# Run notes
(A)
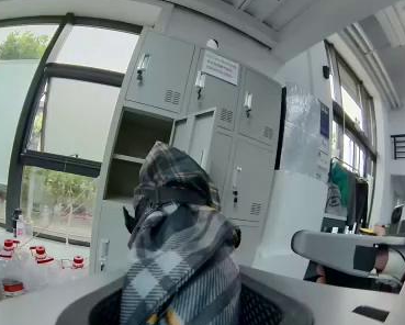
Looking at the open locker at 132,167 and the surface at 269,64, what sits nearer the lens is the open locker at 132,167.
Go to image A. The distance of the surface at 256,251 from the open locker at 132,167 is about ninety-seven centimetres.
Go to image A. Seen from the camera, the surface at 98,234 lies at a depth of sixty centimetres.
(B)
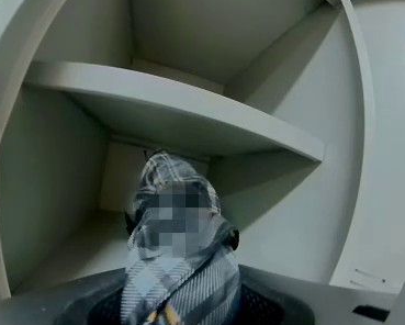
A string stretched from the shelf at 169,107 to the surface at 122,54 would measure thirty centimetres.
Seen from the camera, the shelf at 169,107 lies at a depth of eleven centimetres.
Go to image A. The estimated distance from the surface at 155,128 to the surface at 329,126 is two hundred nine centimetres.
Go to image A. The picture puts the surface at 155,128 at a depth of one hundred four centimetres.
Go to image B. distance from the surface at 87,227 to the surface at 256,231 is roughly thirty-two centimetres
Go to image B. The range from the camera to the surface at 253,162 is twenty-nine centimetres.
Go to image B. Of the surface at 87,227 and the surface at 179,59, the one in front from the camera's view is the surface at 87,227.
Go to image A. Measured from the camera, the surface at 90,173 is one hundred twenty centimetres away.
